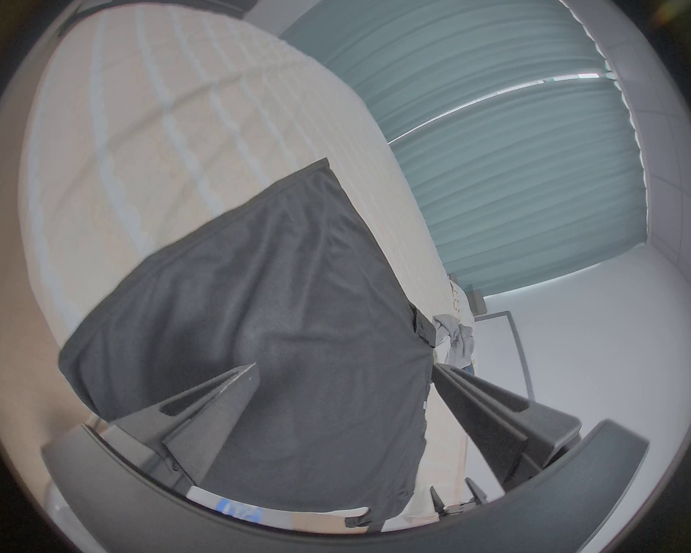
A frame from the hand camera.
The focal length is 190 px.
In this image, the depth of the surface at [388, 182] is roughly 27.0 in.
In the real scene, the surface at [378, 335] and the surface at [467, 320] are separated by 44.5 in, point to point.
In camera coordinates, the surface at [346, 327] has a depth of 9.7 in.
From the look of it, the surface at [467, 320] is 43.9 in from the camera.
The vector from the surface at [490, 362] to the surface at [346, 327] has a length of 56.8 in.
